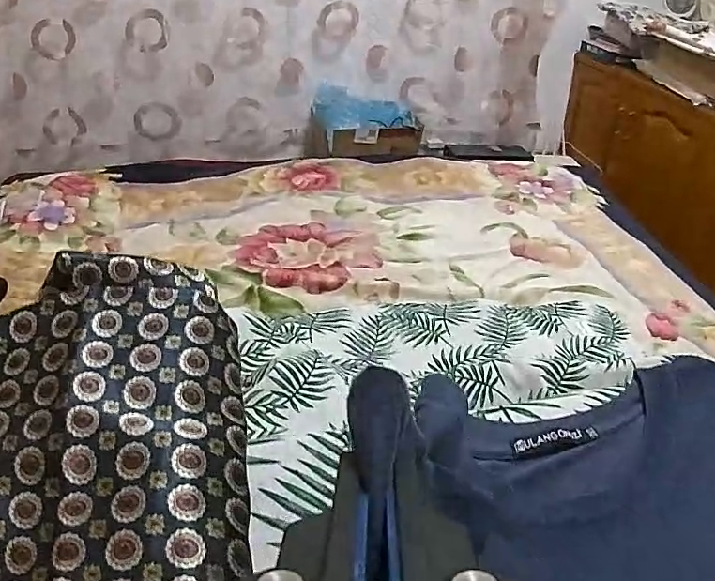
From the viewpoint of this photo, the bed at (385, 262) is 1.0 m away.
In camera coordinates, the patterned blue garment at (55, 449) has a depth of 0.2 m.
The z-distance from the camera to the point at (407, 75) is 1.9 m.
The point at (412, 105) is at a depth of 2.0 m.
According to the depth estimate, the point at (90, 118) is 1.7 m from the camera.
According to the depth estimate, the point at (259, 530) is 0.3 m from the camera.
